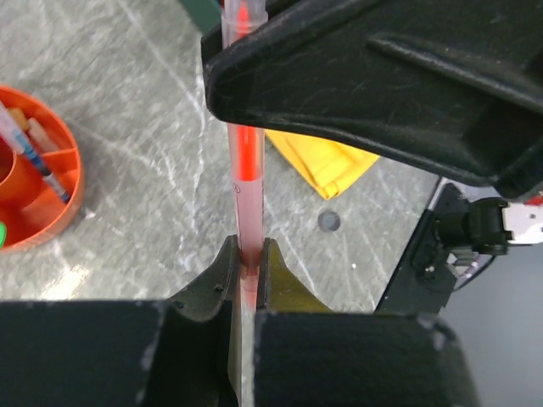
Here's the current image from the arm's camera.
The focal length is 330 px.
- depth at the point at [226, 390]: 7 cm
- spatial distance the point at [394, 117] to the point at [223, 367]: 7 cm
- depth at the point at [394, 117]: 8 cm
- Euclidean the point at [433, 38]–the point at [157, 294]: 40 cm
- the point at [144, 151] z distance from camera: 42 cm
